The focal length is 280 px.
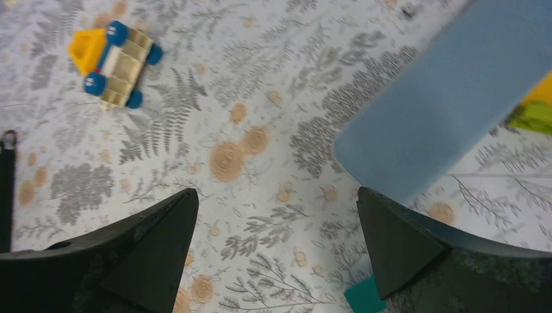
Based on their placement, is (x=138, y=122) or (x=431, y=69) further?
(x=138, y=122)

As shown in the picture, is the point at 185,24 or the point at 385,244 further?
the point at 185,24

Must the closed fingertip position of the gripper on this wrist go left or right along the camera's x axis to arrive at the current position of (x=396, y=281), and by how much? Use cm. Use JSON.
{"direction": "right", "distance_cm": 4.3}

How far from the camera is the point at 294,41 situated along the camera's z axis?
0.995 feet

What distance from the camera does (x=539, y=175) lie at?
212 millimetres

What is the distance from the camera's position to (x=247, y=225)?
29.6 centimetres

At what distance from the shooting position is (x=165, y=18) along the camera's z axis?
380 millimetres

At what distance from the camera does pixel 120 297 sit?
78 mm

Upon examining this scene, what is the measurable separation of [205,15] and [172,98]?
11.3 centimetres

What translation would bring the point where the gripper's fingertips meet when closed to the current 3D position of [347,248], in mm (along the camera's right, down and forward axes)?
(64, 63, 108)

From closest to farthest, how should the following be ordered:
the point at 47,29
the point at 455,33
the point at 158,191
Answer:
1. the point at 455,33
2. the point at 158,191
3. the point at 47,29

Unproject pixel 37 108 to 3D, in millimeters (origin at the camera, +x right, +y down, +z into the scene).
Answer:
(-402, -85, 464)

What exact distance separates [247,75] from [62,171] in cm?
32.6

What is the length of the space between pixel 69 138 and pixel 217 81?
10.55 inches

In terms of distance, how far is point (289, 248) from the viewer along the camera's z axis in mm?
277

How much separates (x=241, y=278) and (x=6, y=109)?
0.53 meters

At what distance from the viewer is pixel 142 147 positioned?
0.36 meters

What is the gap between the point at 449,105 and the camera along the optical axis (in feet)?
0.74

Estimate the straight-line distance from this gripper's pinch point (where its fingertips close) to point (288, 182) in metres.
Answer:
0.14

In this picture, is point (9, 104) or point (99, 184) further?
point (9, 104)

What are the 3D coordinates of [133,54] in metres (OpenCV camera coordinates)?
(-0.179, -0.129, 0.344)

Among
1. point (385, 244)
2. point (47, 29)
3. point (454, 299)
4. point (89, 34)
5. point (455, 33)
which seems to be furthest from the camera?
point (47, 29)

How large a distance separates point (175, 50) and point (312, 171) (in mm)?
244

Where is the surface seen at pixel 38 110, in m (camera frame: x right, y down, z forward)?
(-0.400, -0.082, 0.462)

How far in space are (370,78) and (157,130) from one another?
263mm

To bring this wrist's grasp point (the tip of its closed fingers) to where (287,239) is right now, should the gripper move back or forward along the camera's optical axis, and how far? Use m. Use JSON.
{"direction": "forward", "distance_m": 0.130}

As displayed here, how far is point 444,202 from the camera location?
0.23 metres
